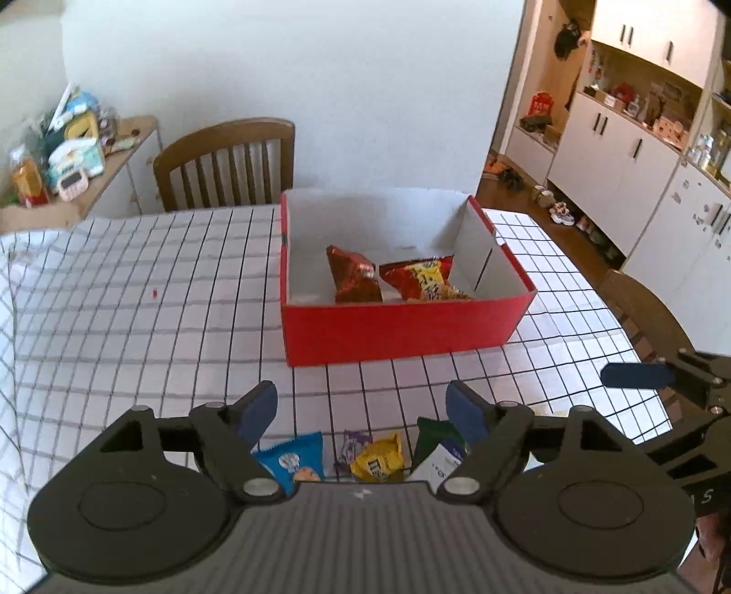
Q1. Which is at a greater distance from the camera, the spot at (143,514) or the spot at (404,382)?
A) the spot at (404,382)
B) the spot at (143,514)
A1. A

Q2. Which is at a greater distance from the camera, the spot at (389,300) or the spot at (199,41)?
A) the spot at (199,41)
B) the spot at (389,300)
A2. A

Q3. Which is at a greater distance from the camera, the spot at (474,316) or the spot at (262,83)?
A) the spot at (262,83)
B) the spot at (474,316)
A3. A

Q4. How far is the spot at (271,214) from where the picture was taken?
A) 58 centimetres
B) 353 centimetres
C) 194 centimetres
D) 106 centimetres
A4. A

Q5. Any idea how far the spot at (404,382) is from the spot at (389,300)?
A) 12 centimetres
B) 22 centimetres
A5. A

